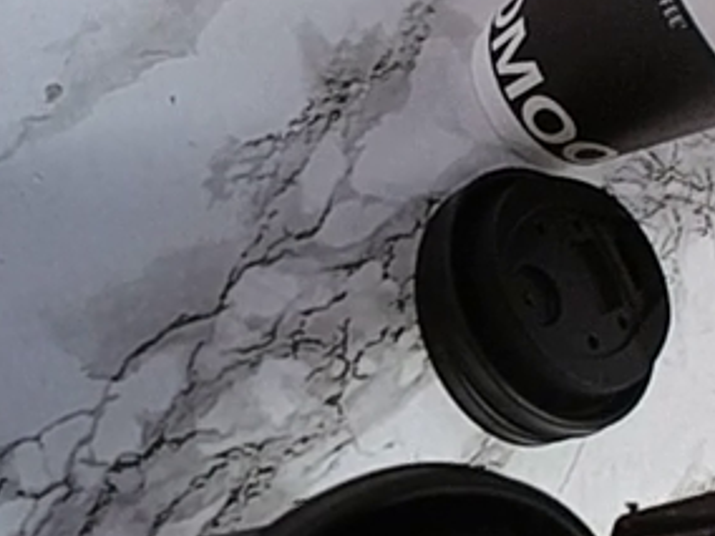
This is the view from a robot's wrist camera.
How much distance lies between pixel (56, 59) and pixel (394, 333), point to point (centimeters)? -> Taking depth into account, pixel (56, 59) and pixel (394, 333) are 12.3 centimeters apart.
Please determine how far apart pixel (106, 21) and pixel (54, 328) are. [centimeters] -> The distance of pixel (106, 21) from pixel (54, 328) is about 8.9 centimeters.
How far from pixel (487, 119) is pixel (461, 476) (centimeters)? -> The distance from pixel (461, 476) to pixel (487, 119) is 20.7 centimeters.
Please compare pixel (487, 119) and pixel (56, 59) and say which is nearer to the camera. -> Of pixel (56, 59) and pixel (487, 119), the one nearer the lens is pixel (56, 59).
